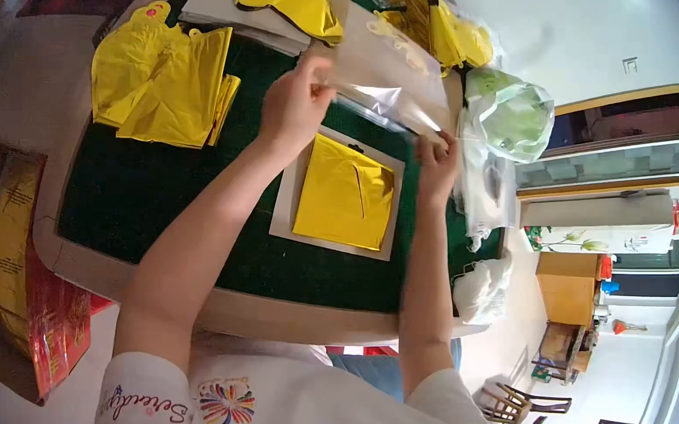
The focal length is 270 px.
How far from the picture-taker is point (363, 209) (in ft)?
1.237

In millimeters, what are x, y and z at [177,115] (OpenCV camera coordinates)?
(-182, -110, 247)

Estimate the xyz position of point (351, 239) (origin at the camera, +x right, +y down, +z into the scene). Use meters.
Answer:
(0.016, 0.038, 0.366)

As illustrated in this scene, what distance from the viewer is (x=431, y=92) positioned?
1.531ft

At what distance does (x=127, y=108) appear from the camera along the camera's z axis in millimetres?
216

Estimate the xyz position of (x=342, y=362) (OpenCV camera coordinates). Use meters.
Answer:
(0.009, 0.365, 0.575)

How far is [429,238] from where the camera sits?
364 mm

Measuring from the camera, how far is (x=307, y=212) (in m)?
0.341

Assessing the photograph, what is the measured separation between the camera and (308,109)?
0.851ft

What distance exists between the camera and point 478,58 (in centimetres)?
54.0

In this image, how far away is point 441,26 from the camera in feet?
1.555

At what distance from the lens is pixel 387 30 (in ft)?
1.466

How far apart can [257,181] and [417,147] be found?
25.8 centimetres
